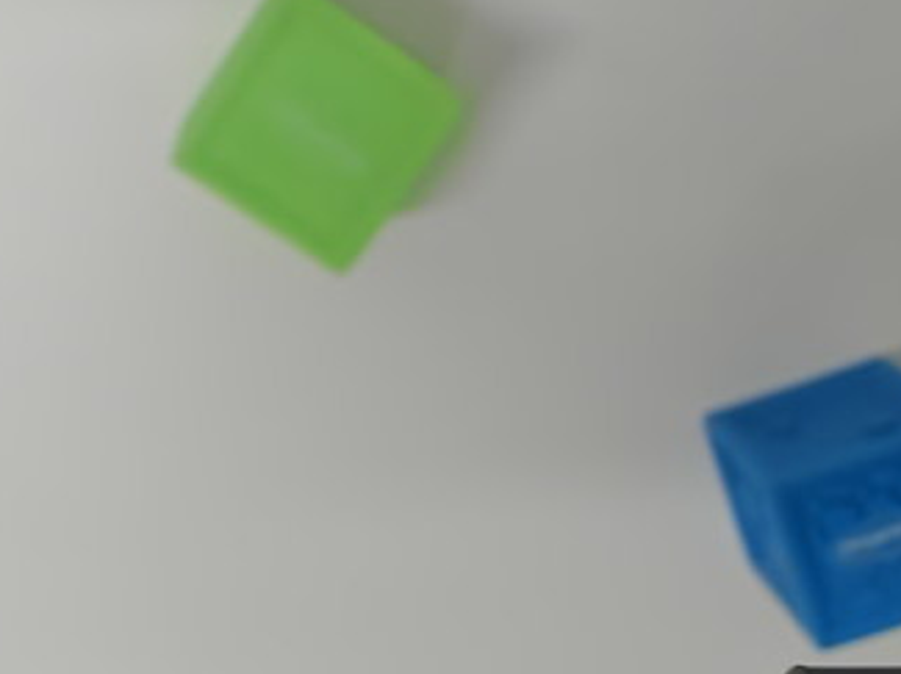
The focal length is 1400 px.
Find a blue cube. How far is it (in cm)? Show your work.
Pixel: (855, 486)
Endpoints: (823, 379), (900, 622)
Size in the image = √((900 - 823)² + (622 - 379)²) = 255 px
Real size ≈ 6.9 cm
Distance from the camera = focal length × real size / size in the image = 1400 × 6.9 / 255 = 37.9 cm
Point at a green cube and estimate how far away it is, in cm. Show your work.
Pixel: (320, 126)
Endpoints: (226, 64), (412, 188)
Size in the image = √((412 - 226)² + (188 - 64)²) = 224 px
Real size ≈ 5.6 cm
Distance from the camera = focal length × real size / size in the image = 1400 × 5.6 / 224 = 35.0 cm
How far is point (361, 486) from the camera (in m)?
0.424
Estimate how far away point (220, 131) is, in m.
0.345
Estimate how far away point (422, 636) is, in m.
0.437
